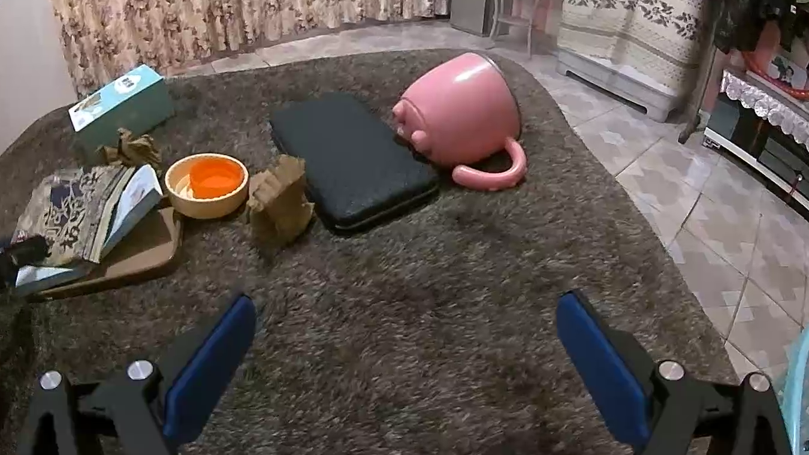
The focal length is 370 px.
Prompt: Give the depth of the grey shag rug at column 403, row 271 relative to the camera. Reply in plain English.
Response: From the viewpoint of this photo, the grey shag rug is 19.7 cm away.

Prompt: How much is the width of the tipped pink pig-shaped bucket? Reply in plain English.
Response: The estimated width of the tipped pink pig-shaped bucket is 7.5 cm.

Prompt: The tipped pink pig-shaped bucket and the covered cabinet: which is further from the camera? Reply in plain English.
Response: Of the tipped pink pig-shaped bucket and the covered cabinet, the one with the larger depth is the covered cabinet.

